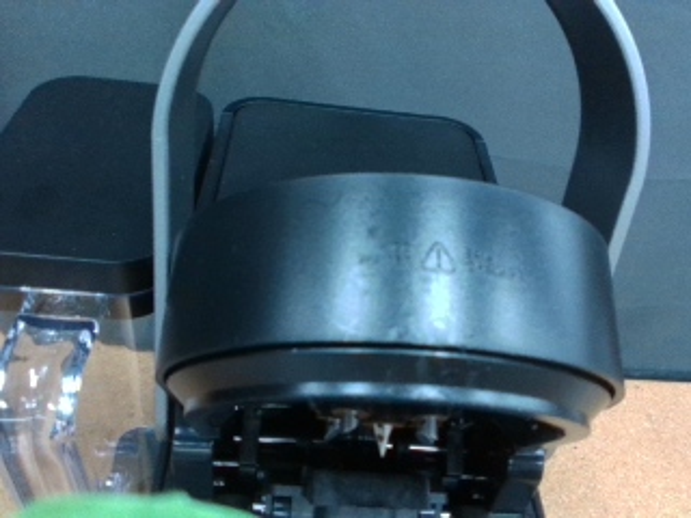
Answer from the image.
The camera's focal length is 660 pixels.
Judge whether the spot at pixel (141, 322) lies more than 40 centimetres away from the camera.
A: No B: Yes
A

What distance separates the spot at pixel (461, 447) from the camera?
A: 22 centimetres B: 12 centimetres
A

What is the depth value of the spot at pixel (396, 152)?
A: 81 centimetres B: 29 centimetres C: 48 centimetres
B

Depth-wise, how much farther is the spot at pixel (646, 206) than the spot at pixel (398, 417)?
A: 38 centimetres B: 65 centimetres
A

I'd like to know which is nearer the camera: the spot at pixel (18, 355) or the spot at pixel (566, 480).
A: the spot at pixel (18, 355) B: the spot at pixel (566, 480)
A

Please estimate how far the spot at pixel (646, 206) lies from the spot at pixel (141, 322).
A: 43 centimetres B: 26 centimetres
A

